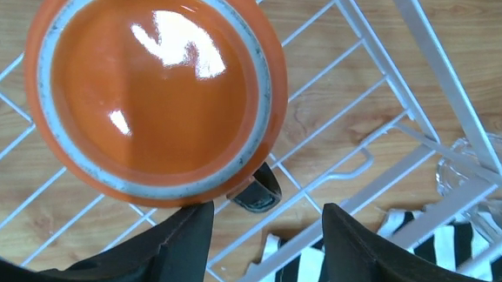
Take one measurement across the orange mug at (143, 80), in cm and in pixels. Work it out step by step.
True size ≈ 8.1 cm
Edge pixels: (24, 80), (286, 80)
Apparent size = 286 − 24 = 262 px
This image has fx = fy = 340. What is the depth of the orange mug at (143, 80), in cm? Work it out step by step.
Depth = focal length × true size / apparent size = 340 × 8.1 / 262 = 10.5 cm
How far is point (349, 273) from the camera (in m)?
0.100
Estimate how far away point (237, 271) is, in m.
0.290
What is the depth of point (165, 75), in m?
0.105
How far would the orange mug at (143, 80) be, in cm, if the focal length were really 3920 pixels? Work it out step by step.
Depth = focal length × true size / apparent size = 3920 × 8.1 / 262 = 121.2 cm
